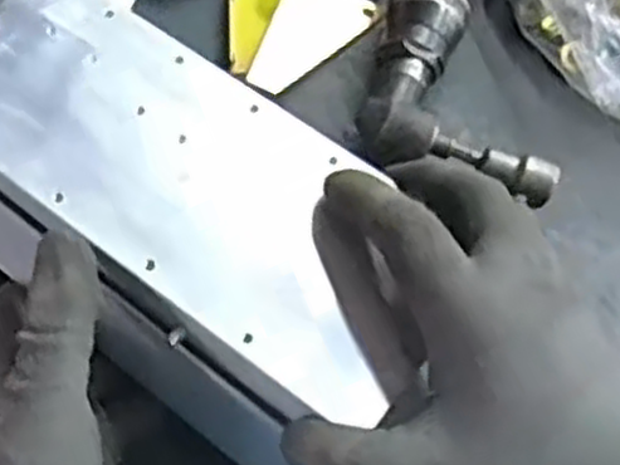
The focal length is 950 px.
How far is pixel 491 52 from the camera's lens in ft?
1.724

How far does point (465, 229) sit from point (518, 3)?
0.217 meters

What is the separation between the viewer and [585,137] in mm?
504

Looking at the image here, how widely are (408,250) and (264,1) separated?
228 mm

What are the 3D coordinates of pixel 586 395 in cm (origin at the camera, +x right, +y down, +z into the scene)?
(8.8, 5.3, 32.4)

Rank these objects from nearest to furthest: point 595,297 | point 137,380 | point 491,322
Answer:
point 491,322 < point 137,380 < point 595,297

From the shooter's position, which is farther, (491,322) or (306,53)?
(306,53)

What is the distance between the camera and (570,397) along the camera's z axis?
1.045 feet

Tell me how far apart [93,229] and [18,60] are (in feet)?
0.290

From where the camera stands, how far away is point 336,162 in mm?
389

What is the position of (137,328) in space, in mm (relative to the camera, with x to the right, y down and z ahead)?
(-67, 38, 365)

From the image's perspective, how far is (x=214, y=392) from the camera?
0.363 metres

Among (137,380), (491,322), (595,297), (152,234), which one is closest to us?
(491,322)

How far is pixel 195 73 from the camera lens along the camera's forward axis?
15.79 inches

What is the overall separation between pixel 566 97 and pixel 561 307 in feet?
0.667

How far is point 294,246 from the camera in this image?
0.366 metres

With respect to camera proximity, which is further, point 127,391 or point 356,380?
point 127,391

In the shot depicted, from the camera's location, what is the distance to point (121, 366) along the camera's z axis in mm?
395

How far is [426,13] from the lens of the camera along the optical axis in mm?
488

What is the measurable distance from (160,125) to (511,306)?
15.6cm

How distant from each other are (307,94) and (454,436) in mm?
241

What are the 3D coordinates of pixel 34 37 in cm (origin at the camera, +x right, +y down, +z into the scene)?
(-11.8, -8.4, 39.5)

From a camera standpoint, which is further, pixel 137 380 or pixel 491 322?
pixel 137 380
